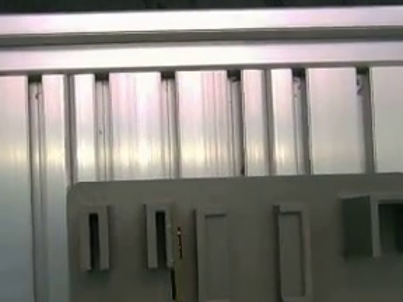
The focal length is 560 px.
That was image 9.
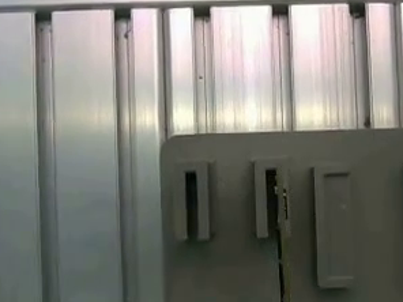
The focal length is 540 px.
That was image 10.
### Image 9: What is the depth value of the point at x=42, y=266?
~12.5 inches

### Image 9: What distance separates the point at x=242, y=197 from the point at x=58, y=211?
~4.3 inches

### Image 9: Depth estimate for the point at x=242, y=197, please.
~12.9 inches

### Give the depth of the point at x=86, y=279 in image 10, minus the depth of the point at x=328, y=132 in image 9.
-2.9 inches

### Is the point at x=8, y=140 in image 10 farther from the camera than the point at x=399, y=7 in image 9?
nope

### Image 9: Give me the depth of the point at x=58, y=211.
~12.7 inches

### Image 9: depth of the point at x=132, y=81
~13.3 inches

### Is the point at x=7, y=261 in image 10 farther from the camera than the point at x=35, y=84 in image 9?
nope

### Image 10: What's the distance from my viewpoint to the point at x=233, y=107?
~10.8 inches

